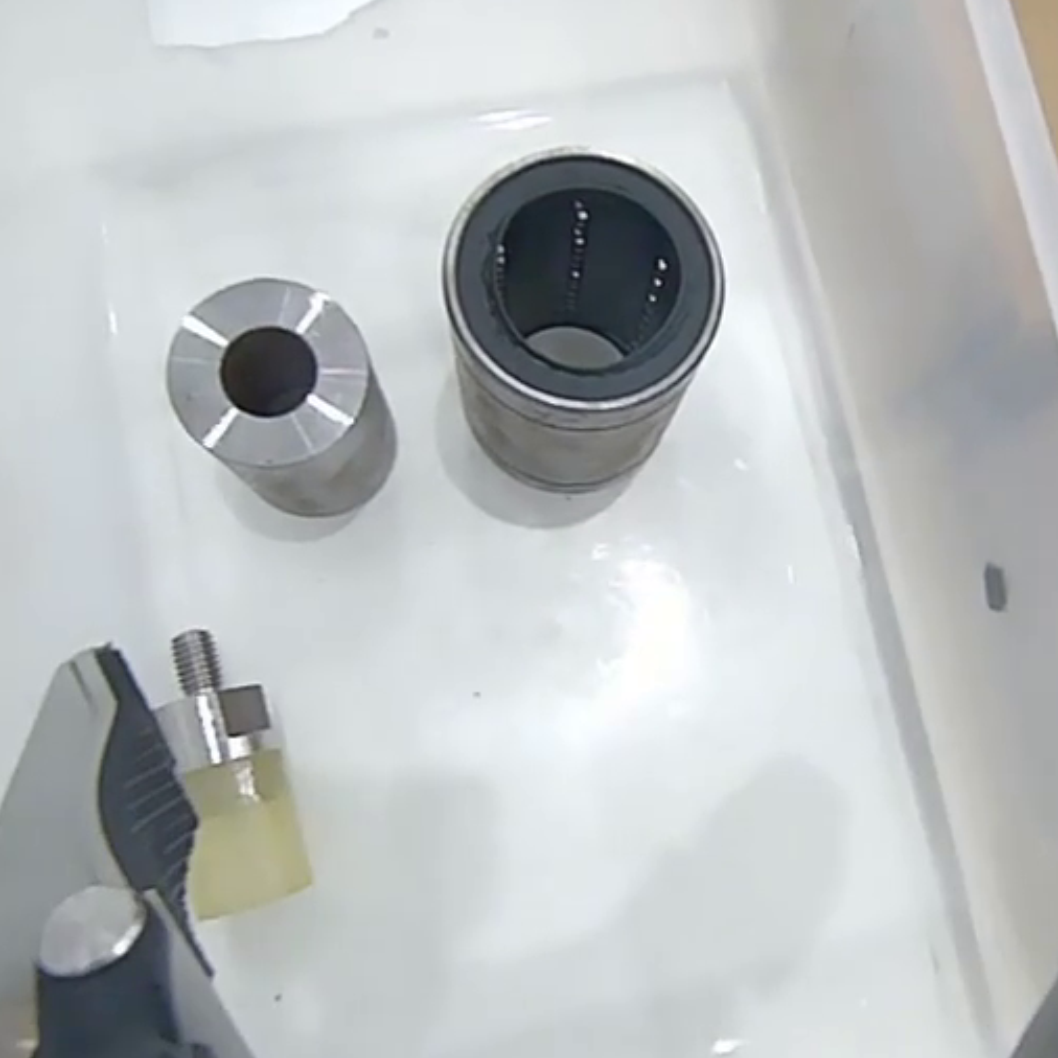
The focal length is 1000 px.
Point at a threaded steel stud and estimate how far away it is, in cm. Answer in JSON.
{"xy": [233, 799], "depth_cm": 20.7}
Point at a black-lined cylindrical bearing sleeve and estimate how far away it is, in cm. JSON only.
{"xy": [582, 329], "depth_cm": 24.5}
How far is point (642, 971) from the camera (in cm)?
23.4
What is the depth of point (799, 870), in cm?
24.2
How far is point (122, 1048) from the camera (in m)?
0.073
